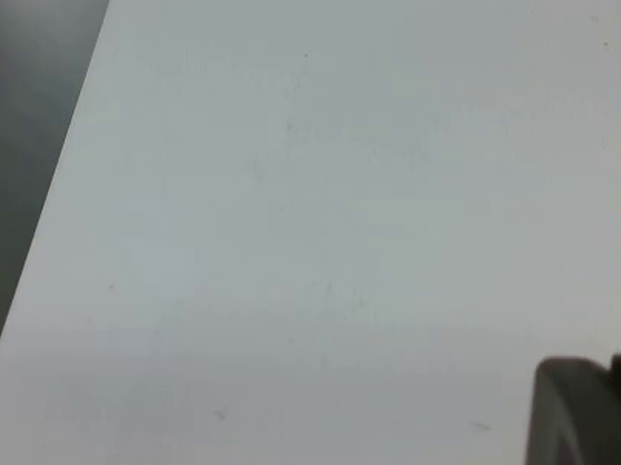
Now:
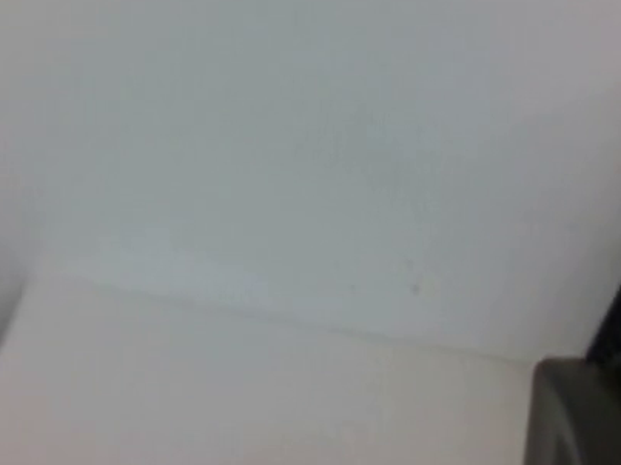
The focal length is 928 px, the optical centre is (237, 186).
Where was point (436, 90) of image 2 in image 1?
out of view
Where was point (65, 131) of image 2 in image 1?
out of view
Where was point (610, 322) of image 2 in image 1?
out of view
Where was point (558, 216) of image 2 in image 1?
out of view
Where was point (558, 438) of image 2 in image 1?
on the gripper
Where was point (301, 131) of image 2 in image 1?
out of view
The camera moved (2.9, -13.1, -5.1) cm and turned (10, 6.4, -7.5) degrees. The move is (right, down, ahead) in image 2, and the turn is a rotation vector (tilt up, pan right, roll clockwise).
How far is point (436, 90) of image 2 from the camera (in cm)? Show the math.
Same point in image 1: out of view, so can't triangulate
Depth by eye ≈ 55.8 cm
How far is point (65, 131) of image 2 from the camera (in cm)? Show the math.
Same point in image 1: out of view, so can't triangulate
Depth by eye ≈ 55.5 cm
